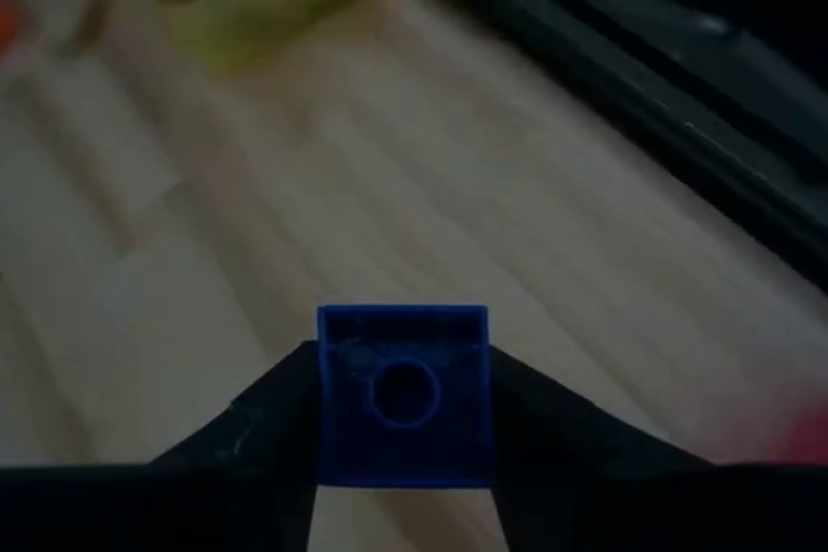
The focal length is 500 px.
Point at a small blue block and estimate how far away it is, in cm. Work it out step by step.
Location: (405, 437)
Edges: (406, 305), (406, 486)
Size in pixels = 486 - 305 = 181 px
Actual size ≈ 3.2 cm
Distance from the camera = focal length × actual size / size in pixels = 500 × 3.2 / 181 = 8.8 cm
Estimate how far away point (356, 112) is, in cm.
35.8
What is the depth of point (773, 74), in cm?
34.1
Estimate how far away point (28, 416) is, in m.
0.285
